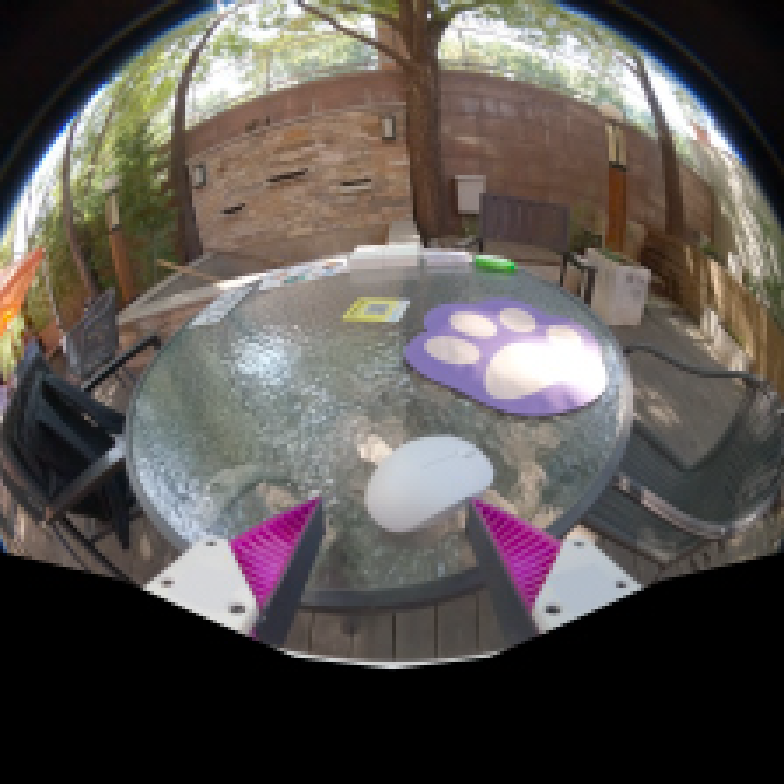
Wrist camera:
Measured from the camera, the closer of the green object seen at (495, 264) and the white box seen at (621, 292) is the green object.
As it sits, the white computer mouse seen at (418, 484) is 1.3 inches tall.
